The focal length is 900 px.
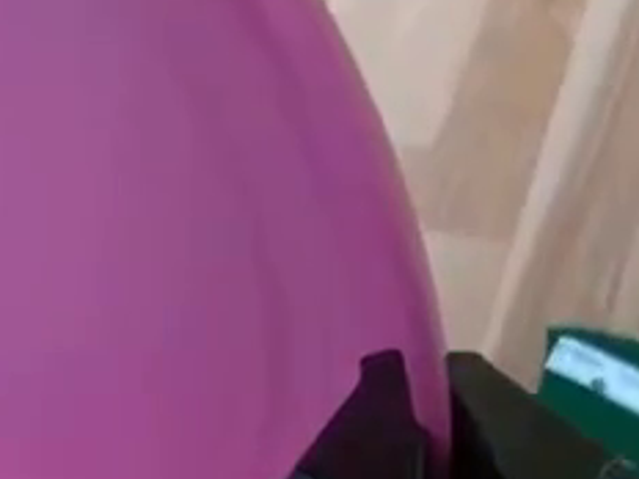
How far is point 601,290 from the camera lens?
1.042ft

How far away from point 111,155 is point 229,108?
23mm

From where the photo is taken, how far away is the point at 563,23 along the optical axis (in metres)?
0.373

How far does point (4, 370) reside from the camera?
0.490 feet

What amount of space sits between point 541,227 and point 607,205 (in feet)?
0.084

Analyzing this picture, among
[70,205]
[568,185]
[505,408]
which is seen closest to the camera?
[505,408]

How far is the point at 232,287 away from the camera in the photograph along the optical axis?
0.394 ft

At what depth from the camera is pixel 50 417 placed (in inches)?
5.87

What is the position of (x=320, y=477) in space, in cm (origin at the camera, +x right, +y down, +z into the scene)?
(0.0, 1.9, 7.2)

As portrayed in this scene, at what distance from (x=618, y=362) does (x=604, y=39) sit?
0.477 ft

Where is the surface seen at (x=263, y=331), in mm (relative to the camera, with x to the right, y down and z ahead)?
(-7, 12, 120)

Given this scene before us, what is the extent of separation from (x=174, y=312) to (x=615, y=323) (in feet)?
0.730

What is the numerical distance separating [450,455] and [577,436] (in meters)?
0.014

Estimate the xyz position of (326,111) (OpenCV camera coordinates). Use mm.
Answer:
(1, -13, 89)

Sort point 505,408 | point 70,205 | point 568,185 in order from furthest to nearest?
point 568,185 > point 70,205 > point 505,408

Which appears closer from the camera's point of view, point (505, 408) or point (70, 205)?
point (505, 408)

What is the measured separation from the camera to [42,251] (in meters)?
0.134

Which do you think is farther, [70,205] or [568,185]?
[568,185]

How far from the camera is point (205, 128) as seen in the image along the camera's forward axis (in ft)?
0.359

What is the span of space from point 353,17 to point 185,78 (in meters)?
0.337

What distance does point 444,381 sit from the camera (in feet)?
0.301

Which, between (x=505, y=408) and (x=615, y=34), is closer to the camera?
(x=505, y=408)

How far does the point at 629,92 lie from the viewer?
1.133 ft
